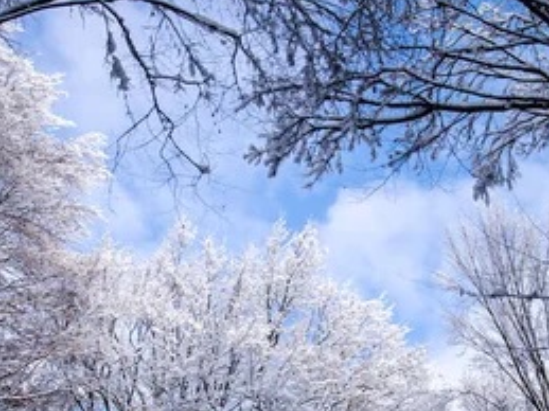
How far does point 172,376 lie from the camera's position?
881 cm

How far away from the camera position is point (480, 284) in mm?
8705

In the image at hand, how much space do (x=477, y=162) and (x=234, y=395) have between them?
455 centimetres

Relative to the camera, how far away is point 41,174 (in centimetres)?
893

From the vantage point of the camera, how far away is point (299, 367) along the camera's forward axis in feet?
29.2

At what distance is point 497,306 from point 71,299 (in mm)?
5153

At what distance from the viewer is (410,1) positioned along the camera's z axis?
4.00m

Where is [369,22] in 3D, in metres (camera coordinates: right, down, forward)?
(0.47, -0.90, 3.64)

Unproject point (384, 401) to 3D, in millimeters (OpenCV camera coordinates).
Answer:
(1630, 2908, 10926)

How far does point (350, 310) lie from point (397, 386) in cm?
135

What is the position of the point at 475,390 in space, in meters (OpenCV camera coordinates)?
(2.65, 2.45, 9.75)

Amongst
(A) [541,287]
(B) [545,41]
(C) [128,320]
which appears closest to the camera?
(B) [545,41]

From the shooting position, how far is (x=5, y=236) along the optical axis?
8.65m

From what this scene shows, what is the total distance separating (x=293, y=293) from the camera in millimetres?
10443

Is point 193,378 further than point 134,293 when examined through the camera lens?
No

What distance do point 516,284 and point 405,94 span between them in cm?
485

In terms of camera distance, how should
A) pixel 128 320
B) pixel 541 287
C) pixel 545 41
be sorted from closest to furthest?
pixel 545 41, pixel 541 287, pixel 128 320

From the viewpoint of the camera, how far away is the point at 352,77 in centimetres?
389

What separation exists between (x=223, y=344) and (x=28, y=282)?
241 cm

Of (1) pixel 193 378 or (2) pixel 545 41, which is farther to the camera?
(1) pixel 193 378

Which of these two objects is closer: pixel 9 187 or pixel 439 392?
pixel 9 187

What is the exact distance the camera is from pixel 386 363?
11.2 meters

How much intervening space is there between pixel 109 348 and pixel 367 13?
6.87 metres
